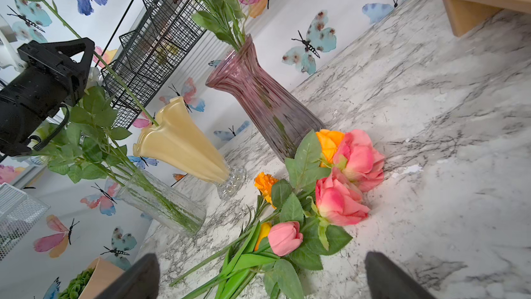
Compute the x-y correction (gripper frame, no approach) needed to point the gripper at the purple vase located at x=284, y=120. right 4.2 centimeters, down 3.9 centimeters
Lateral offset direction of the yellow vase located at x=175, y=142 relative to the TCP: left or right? left
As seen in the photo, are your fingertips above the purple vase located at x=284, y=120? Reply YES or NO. NO
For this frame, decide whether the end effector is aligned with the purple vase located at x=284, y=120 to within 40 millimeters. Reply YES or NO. NO
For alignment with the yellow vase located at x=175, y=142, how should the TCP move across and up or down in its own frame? left 16.1 centimeters, down 9.4 centimeters
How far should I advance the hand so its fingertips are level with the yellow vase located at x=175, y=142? roughly 30.8 centimeters
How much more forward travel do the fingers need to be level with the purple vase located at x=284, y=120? roughly 27.3 centimeters
